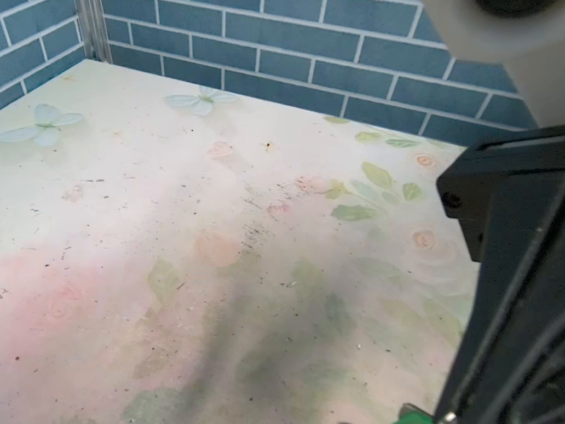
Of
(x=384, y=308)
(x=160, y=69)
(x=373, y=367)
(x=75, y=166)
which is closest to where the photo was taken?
(x=373, y=367)

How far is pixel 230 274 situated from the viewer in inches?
13.66

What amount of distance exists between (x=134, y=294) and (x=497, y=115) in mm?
564

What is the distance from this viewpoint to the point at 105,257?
0.34m

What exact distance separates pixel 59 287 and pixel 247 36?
0.49m

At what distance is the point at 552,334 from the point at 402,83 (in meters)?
0.57

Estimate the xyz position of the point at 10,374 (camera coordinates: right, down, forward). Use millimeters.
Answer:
(-211, 115, 239)

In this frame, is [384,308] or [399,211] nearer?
[384,308]

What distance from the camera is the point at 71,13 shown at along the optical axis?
64.5 cm

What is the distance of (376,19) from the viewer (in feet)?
1.94

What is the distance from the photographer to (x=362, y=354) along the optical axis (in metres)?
0.31

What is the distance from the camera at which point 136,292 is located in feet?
1.03

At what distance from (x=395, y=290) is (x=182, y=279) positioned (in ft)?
0.66

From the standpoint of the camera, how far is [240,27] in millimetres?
639

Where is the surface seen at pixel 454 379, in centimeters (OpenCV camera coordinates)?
(4.5, 4.3, 10.3)

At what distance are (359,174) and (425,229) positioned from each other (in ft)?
0.34

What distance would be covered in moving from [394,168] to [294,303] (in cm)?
25.6

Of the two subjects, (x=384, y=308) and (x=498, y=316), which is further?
(x=384, y=308)

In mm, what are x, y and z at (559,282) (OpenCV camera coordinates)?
(66, 18, 103)

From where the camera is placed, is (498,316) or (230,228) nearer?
(498,316)

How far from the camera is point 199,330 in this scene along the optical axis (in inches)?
11.67

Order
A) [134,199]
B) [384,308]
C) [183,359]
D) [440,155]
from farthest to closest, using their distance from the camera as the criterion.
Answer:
[440,155] → [134,199] → [384,308] → [183,359]

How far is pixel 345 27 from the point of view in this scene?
604 millimetres
